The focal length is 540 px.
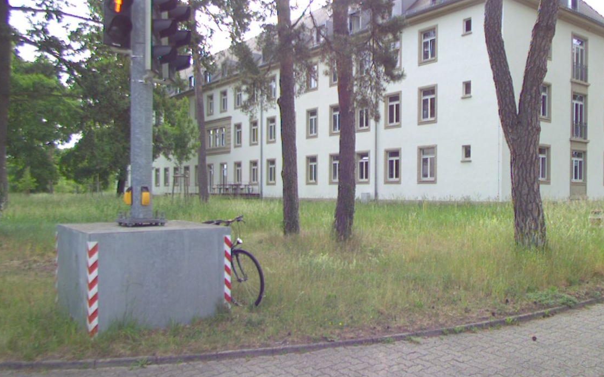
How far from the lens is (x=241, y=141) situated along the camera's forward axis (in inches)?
2004

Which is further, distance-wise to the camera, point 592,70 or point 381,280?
point 592,70

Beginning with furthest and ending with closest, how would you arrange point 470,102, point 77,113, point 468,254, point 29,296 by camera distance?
point 470,102 → point 77,113 → point 468,254 → point 29,296

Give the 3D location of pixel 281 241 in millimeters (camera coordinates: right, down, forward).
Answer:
(-451, 1178, 12567)

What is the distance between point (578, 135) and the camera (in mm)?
32735

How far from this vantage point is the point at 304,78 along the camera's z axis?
8.43 meters

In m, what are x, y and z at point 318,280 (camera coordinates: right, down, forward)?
(0.23, 1.19, 7.19)

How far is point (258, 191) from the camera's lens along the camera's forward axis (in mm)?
48425

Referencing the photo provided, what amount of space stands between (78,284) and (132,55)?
7.63ft

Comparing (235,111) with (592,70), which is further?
(235,111)

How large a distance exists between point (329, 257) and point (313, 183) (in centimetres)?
3247

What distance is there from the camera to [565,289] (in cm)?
701

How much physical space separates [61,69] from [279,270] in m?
6.72

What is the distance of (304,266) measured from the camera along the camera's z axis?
8.14 meters

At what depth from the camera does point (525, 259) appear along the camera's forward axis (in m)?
7.83

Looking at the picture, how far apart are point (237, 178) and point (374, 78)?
146ft

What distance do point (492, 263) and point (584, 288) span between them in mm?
1287

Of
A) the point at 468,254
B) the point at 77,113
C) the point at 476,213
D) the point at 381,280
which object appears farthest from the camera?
the point at 476,213

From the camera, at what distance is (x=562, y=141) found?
31.5 m

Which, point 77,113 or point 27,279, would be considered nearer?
point 27,279

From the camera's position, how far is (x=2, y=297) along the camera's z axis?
634 centimetres

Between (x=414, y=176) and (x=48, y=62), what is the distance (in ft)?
82.4

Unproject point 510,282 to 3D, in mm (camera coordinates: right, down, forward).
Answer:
(2811, 1222, 7109)
